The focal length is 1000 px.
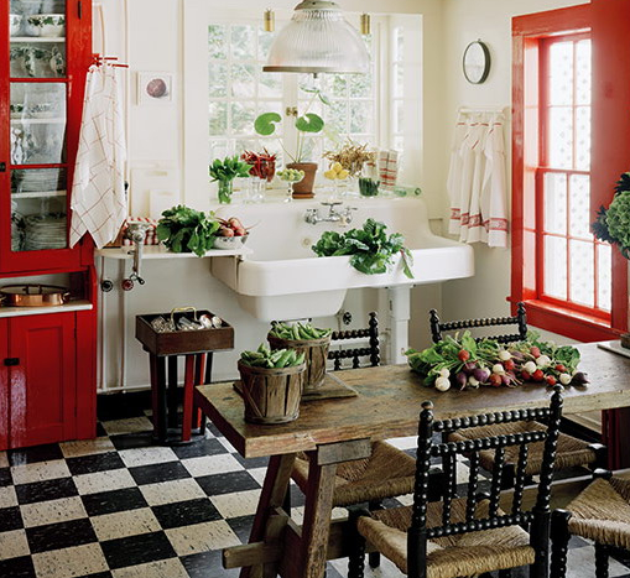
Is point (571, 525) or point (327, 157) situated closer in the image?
point (571, 525)

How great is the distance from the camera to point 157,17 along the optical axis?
6.19 metres

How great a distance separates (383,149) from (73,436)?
3.16 m

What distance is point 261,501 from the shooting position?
3.60 m

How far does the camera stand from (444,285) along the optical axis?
285 inches

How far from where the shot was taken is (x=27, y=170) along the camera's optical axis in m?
5.43

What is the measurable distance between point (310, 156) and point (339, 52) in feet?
12.0

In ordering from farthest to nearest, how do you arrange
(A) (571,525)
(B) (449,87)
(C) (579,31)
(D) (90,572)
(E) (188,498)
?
(B) (449,87), (C) (579,31), (E) (188,498), (D) (90,572), (A) (571,525)

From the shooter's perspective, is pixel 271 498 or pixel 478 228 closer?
pixel 271 498

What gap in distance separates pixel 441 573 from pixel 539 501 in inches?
15.9

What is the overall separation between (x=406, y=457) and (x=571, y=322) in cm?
236

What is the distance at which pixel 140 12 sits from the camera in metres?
6.15

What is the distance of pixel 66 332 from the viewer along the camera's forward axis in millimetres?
5531

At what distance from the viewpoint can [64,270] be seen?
5.60m

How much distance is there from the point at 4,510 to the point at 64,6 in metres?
2.67

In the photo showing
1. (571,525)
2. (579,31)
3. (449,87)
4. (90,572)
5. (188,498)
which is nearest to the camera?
(571,525)

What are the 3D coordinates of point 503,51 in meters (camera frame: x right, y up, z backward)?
(1.20, 1.51, -6.39)

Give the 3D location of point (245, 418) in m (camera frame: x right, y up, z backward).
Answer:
(-0.23, -0.42, -3.24)

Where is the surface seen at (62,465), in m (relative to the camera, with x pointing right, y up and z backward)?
(-1.33, -0.93, -5.23)

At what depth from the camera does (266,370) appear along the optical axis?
3118 millimetres

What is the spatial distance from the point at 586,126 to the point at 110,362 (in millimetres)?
3248

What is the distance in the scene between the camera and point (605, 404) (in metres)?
3.66

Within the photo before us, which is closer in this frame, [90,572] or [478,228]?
[90,572]
